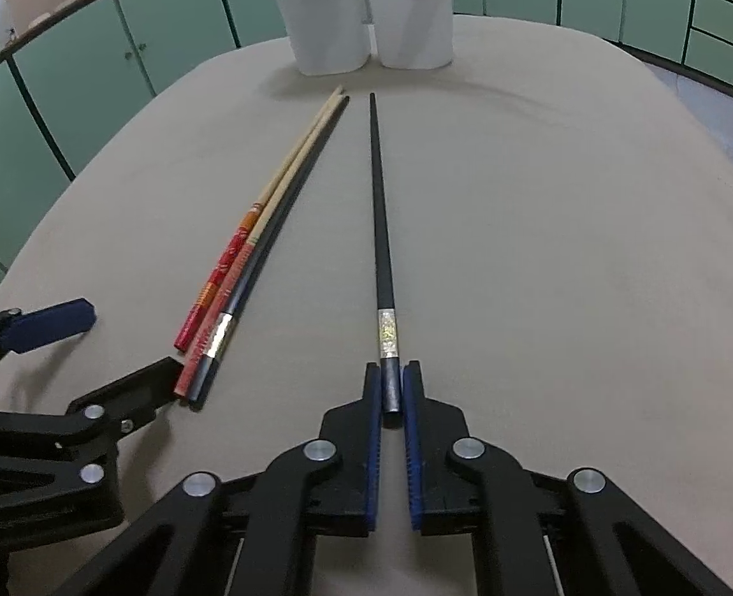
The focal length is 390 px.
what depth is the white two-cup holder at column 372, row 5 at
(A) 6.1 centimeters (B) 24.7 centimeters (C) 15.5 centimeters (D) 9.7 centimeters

(B) 24.7 centimeters

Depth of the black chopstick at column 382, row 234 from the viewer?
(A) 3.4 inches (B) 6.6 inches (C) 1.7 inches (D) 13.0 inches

(B) 6.6 inches

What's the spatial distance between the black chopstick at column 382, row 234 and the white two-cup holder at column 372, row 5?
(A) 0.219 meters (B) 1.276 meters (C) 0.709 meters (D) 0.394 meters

(A) 0.219 meters

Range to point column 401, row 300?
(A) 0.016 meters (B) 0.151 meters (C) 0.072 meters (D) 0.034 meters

(B) 0.151 meters

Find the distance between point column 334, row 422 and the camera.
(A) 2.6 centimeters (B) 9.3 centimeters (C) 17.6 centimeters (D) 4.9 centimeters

(B) 9.3 centimeters

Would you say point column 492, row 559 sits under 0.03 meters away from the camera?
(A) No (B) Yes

(A) No

